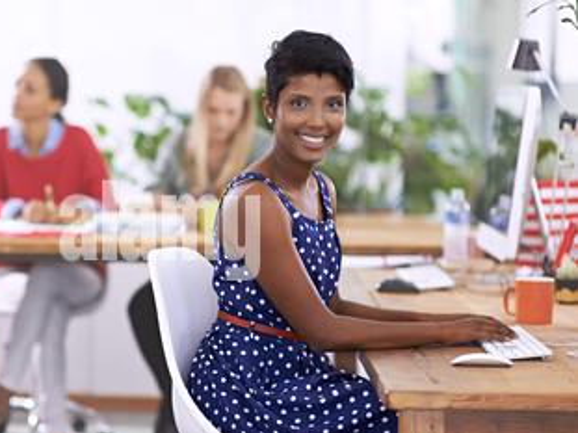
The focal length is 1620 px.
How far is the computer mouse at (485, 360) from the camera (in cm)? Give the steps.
Edges: (450, 360), (513, 361)
Real size ≈ 10.3 cm
Size in pixels = √((513 − 450)² + (361 − 360)²) = 63 px
Depth = focal length × real size / size in pixels = 1620 × 10.3 / 63 = 264.9 cm
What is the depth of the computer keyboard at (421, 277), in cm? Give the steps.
Edges: (396, 276), (447, 272)
Real size ≈ 12.5 cm
Size in pixels = √((447 − 396)² + (276 − 272)²) = 51 px
Depth = focal length × real size / size in pixels = 1620 × 12.5 / 51 = 397.1 cm
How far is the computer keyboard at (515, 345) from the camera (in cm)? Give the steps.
Edges: (482, 346), (544, 343)
Real size ≈ 10.8 cm
Size in pixels = √((544 − 482)² + (346 − 343)²) = 62 px
Depth = focal length × real size / size in pixels = 1620 × 10.8 / 62 = 282.2 cm
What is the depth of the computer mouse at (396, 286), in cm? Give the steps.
Edges: (376, 290), (420, 290)
Real size ≈ 10.0 cm
Size in pixels = 420 − 376 = 44 px
Depth = focal length × real size / size in pixels = 1620 × 10.0 / 44 = 368.2 cm
